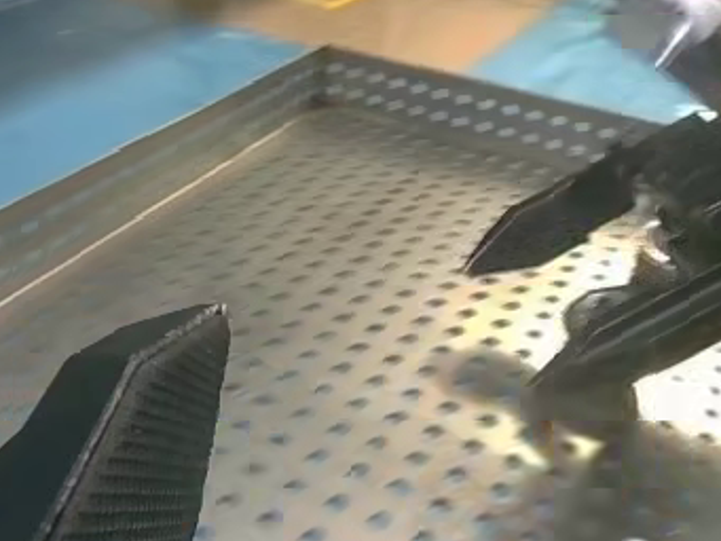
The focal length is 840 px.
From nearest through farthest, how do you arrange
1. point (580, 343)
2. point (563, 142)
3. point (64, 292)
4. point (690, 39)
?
point (690, 39) → point (580, 343) → point (64, 292) → point (563, 142)

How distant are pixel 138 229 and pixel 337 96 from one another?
191 mm

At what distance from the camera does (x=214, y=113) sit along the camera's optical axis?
1.410 feet

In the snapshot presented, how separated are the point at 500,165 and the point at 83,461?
415mm

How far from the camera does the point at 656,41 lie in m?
0.238

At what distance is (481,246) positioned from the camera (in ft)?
1.115

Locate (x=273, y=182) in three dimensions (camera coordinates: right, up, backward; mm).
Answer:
(-45, 46, -436)

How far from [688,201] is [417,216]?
166 millimetres

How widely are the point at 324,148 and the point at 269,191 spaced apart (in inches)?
2.32

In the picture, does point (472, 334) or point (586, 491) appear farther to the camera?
point (472, 334)

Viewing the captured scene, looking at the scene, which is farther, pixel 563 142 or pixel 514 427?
pixel 563 142

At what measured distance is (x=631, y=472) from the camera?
26.9cm

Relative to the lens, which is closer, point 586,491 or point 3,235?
point 586,491

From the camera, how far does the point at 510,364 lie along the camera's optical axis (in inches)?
12.46

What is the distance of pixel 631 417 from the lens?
29.1 centimetres

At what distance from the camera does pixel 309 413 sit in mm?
292

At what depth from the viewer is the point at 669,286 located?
0.275 meters

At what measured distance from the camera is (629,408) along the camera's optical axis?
296mm

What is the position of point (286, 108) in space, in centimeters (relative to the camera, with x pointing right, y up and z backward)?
(-4.4, 9.6, -49.1)

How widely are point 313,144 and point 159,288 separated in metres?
0.160

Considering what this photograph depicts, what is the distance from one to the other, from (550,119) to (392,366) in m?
0.230

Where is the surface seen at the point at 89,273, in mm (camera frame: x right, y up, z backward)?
(-114, -1, -356)

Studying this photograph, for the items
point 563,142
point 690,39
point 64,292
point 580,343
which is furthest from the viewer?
point 563,142
